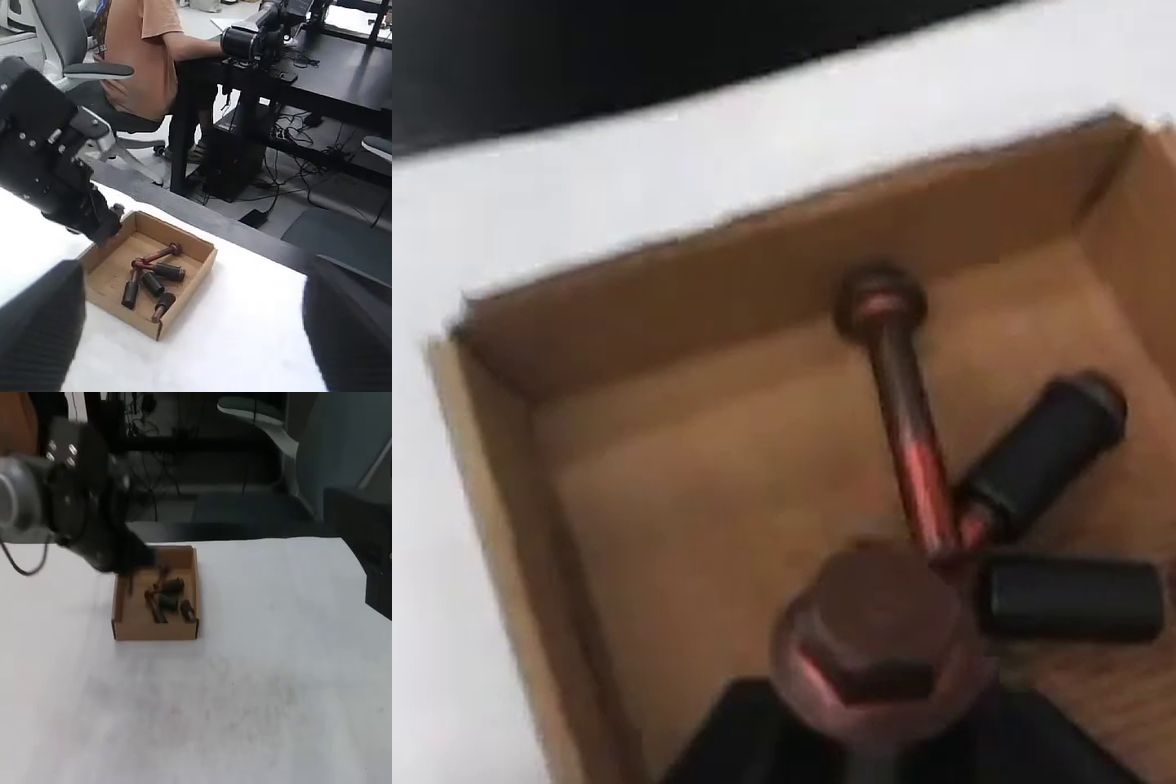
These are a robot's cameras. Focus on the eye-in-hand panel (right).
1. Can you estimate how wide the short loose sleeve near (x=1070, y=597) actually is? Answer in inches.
0.7
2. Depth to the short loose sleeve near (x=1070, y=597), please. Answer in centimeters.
22.1
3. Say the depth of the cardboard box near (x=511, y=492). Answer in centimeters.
21.0
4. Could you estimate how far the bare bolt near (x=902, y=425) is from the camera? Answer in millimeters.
227
